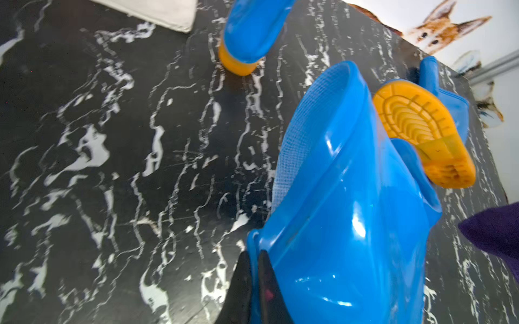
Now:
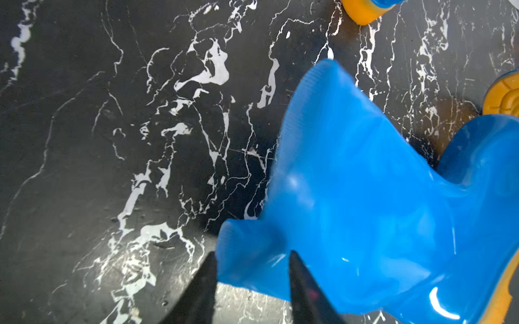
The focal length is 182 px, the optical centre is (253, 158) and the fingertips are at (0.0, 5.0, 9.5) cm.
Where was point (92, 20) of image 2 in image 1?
out of view
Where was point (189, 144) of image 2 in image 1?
[67, 233]
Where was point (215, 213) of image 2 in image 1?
[105, 296]
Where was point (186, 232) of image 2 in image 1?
out of view
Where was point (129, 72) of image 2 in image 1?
out of view
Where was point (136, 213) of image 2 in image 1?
out of view
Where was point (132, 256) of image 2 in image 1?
out of view
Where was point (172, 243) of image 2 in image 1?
out of view
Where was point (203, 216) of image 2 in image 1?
[91, 304]
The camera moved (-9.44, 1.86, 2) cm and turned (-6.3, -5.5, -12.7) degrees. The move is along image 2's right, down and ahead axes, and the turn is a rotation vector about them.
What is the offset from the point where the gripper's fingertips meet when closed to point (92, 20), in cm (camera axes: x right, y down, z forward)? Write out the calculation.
Same point in image 1: out of view, so can't triangulate
Depth ≈ 13.4 cm
Right of the camera ≈ -12.0 cm
Down from the camera ≈ -9.6 cm
Offset = (right, down, depth) - fingertips = (-12.0, -9.6, 13.4) - (0.0, 5.0, 9.5) = (-12.0, -14.6, 3.9) cm
Between the fingers? no
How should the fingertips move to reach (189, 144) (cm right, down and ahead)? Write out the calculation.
Same point in image 1: (67, 233)
Lens distortion: small
Without the rotation = (67, 233) rotated by (6.3, 5.5, 12.7) degrees = (95, 170)
Parallax in x = 95 - 189 = -94 px
Pixels from centre = 95 - 253 = -158 px
Depth = (focal length * move right - pixels from centre * move ahead) / parallax = (182 * (-9.44) - (-158) * 2) / (-94) = (-1718.08 - (-316)) / (-94) = -1402.08 / (-94) = 14.9 cm
Right of the camera = (x - centre x) * depth / focal length = (189 - 253) * 14.9 / 182 = -5.2 cm
Down from the camera = (y - centre y) * depth / focal length = (144 - 158) * 14.9 / 182 = -1.1 cm
Offset = (right, down, depth) - fingertips = (-5.2, -1.1, 14.9) - (0.0, 5.0, 9.5) = (-5.2, -6.1, 5.4) cm
Between the fingers? no
